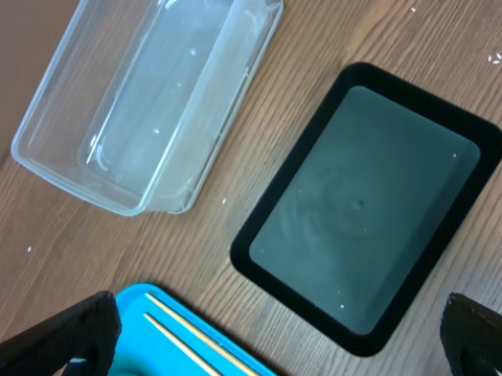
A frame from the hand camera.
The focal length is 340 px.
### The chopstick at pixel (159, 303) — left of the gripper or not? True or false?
true

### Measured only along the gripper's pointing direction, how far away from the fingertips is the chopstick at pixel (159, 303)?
246 mm

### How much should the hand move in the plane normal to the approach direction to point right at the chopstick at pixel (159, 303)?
left 148 mm / down 232 mm

